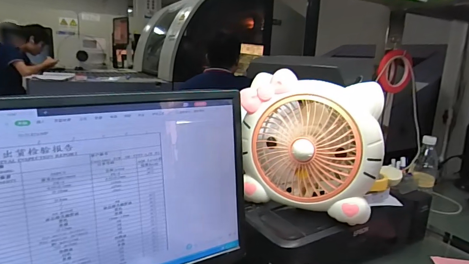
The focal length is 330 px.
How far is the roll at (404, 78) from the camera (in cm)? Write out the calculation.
Endpoints: (394, 49), (394, 93)
Physical size ≈ 12.1 cm
Size in pixels = 93 - 49 = 44 px
Depth = focal length × physical size / size in pixels = 330 × 12.1 / 44 = 90.8 cm
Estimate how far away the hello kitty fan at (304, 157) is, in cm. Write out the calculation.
Endpoints: (258, 74), (366, 221)
Physical size ≈ 34.4 cm
Size in pixels = √((366 - 258)² + (221 - 74)²) = 182 px
Depth = focal length × physical size / size in pixels = 330 × 34.4 / 182 = 62.4 cm
